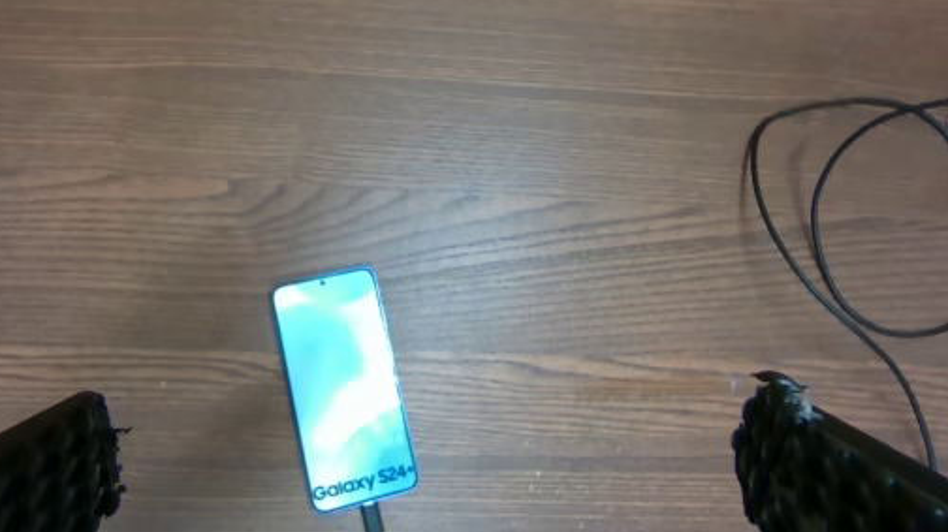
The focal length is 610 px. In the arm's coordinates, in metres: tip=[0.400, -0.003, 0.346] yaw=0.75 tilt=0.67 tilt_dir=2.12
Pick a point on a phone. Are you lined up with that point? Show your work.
Phone: at (347, 405)
Going straight down, the gripper lands at: (331, 351)
Offset right in the picture ≈ 0.012 m
Offset up in the picture ≈ -0.037 m
Picture right, in the arm's axes = (cos(yaw), sin(yaw)) = (cos(0.75), sin(0.75)) = (0.732, 0.682)
Picture up, in the arm's axes = (-sin(yaw), cos(yaw)) = (-0.682, 0.732)
Move = offset right · picture right + offset up · picture up = 0.012 · (0.732, 0.682) + (-0.037) · (-0.682, 0.732) = (0.034, -0.019) m
Goal = tip + move = (0.400, -0.003) + (0.034, -0.019) = (0.434, -0.022) m
Distance to move = √(0.034² + (-0.019)²) = 0.039 m
Lined up (within 0.02 m)? 0.039 ≥ 0.02, so no
